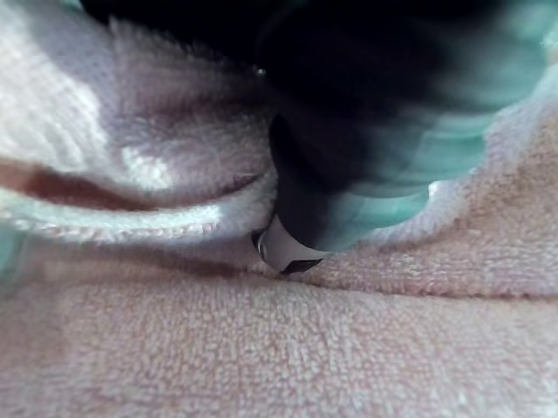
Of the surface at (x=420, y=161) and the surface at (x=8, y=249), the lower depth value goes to the surface at (x=420, y=161).
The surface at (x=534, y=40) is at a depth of 42 mm.
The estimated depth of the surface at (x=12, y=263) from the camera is 100 mm.
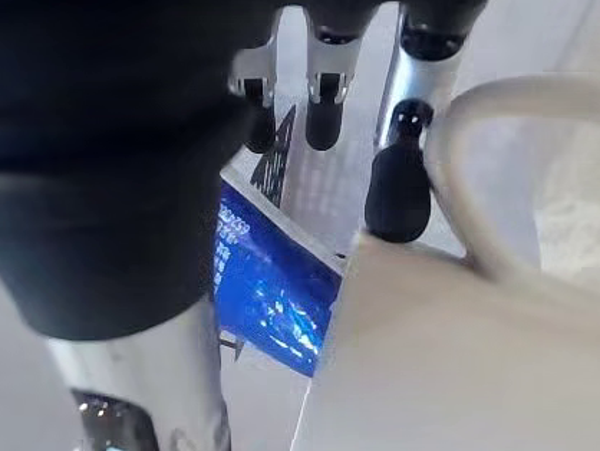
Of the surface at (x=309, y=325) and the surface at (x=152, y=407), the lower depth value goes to the surface at (x=152, y=407).
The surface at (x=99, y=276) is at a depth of 51 mm.
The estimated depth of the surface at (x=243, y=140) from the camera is 64 mm.
